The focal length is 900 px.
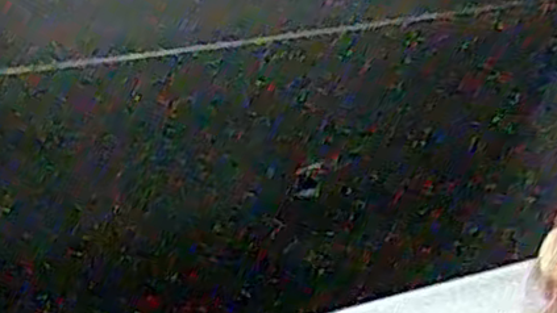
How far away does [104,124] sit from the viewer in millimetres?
420

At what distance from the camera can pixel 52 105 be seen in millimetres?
409

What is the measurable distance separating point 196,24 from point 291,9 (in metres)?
0.042

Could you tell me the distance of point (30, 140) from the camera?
0.411 meters

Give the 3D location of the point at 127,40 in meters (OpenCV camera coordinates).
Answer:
(-0.068, -0.052, 0.399)

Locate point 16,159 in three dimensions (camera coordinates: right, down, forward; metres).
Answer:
(-0.123, 0.001, 0.413)

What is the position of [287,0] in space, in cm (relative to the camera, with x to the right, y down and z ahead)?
(0.4, -6.8, 39.3)

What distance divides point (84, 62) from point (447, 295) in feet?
0.622

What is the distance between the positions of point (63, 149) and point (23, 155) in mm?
20

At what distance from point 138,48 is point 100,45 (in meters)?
0.017

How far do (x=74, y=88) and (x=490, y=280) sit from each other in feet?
0.669

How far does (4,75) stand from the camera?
0.393 meters

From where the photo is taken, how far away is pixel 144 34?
15.64 inches

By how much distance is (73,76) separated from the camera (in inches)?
15.92

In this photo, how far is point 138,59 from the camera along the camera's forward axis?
0.405m

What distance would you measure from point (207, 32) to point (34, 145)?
0.322 feet

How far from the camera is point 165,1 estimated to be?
0.391 metres

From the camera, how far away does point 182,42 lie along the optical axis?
0.404 m
